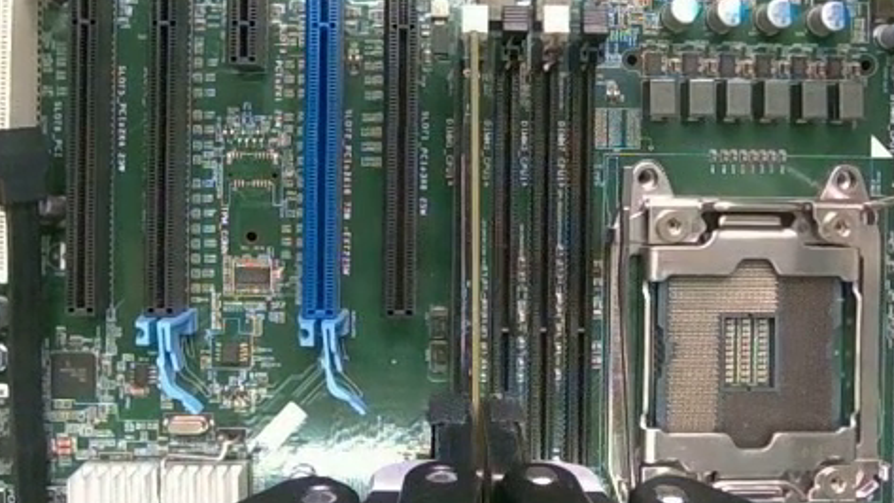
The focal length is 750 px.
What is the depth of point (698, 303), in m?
0.201
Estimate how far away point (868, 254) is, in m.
0.204
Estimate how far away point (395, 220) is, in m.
0.198
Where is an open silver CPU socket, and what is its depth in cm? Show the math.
Pixel: (753, 345)
Opposite edges: (613, 344), (880, 349)
Apparent size = √((880 - 613)² + (349 - 344)²) = 267 px
True size ≈ 7.5 cm
Distance from the camera = focal length × true size / apparent size = 750 × 7.5 / 267 = 21.1 cm
